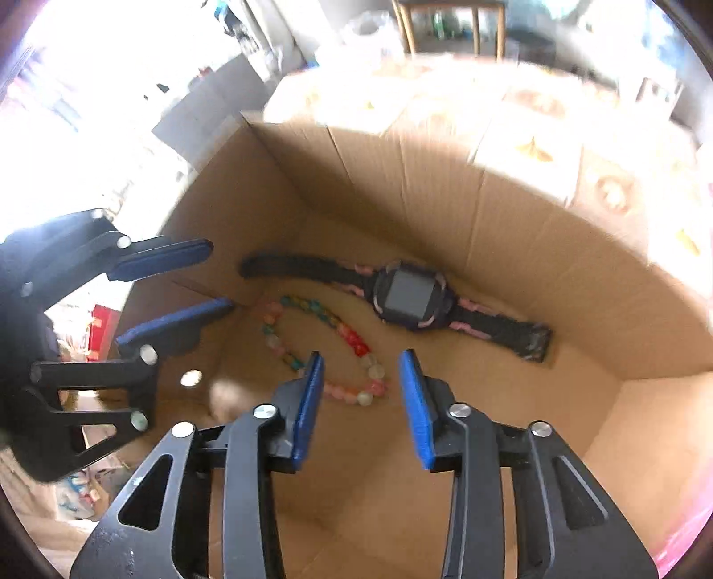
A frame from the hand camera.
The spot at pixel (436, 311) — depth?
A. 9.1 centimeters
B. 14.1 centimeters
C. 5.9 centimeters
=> B
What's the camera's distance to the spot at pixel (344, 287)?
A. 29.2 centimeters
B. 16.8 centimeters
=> B
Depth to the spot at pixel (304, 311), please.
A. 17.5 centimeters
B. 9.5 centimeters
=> A
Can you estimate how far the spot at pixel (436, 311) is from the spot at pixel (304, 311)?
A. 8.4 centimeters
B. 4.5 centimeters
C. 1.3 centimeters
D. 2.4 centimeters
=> A
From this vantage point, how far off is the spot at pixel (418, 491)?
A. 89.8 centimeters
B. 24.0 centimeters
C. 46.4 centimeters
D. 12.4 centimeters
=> D
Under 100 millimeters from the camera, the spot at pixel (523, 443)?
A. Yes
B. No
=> A
